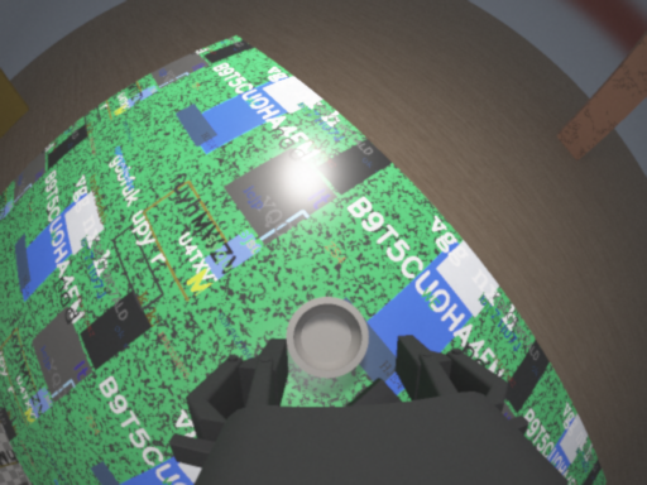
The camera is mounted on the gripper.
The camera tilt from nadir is 22°.
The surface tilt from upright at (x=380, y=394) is 90°.
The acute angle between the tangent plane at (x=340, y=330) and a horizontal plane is 1°.
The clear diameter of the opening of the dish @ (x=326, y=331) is 4.6 centimeters.
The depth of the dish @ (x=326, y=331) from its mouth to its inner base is 1.1 centimeters.
